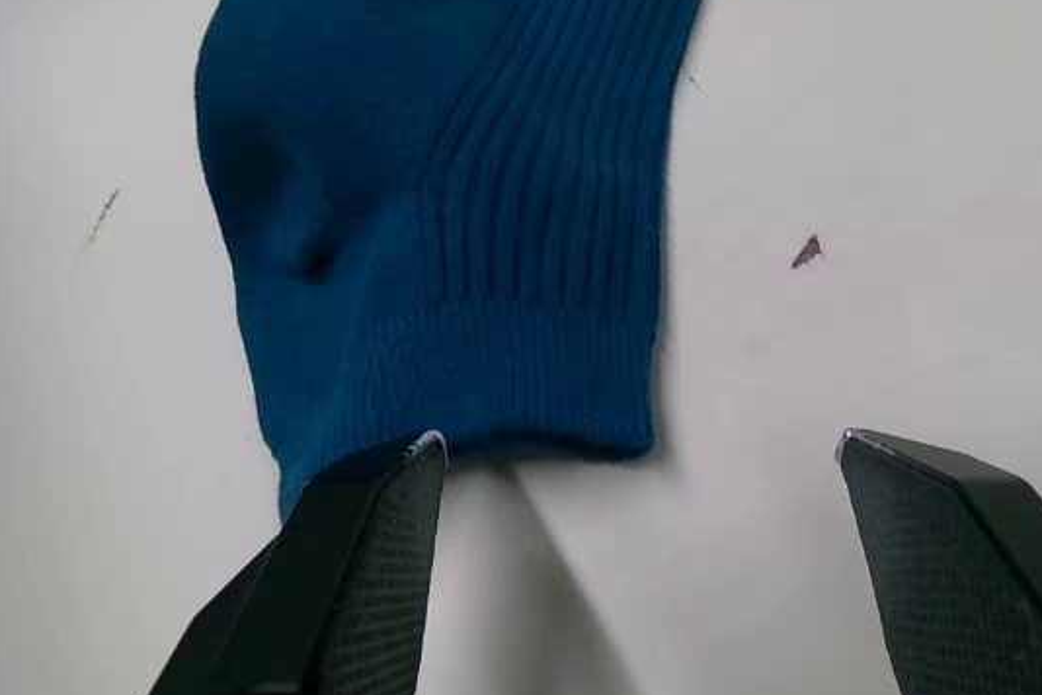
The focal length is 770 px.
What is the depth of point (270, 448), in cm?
13.2
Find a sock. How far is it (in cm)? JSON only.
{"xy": [438, 86], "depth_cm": 14.2}
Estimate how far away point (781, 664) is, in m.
0.105
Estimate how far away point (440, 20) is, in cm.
15.1
